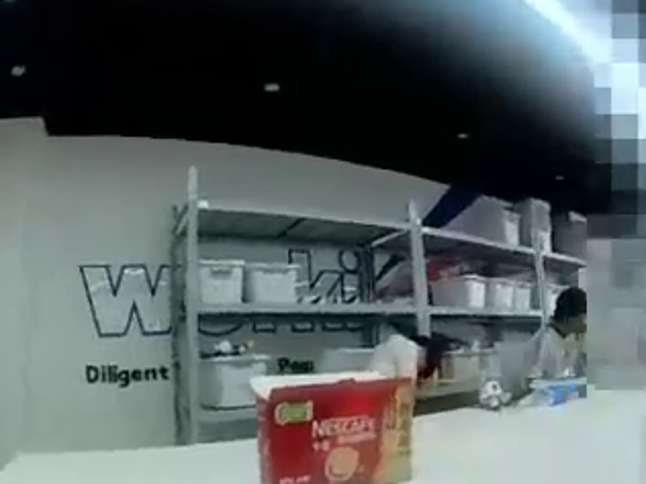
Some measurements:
Taking the spot at pixel (x=66, y=237) as the reference, how far behind it is the spot at pixel (x=471, y=211) in depth? 6.0 ft.
Compute the depth of the spot at pixel (x=442, y=354) in camera coordinates. 10.3 ft.
Check which of the spot at pixel (x=393, y=446) and the spot at pixel (x=436, y=205) is farther from the camera. The spot at pixel (x=436, y=205).
Tell which is farther away: the spot at pixel (x=248, y=182) or the spot at pixel (x=373, y=170). The spot at pixel (x=373, y=170).
What's the as-the-crow-flies distance from the spot at pixel (x=66, y=237) to the spot at pixel (x=436, y=205)? 10.3 ft.
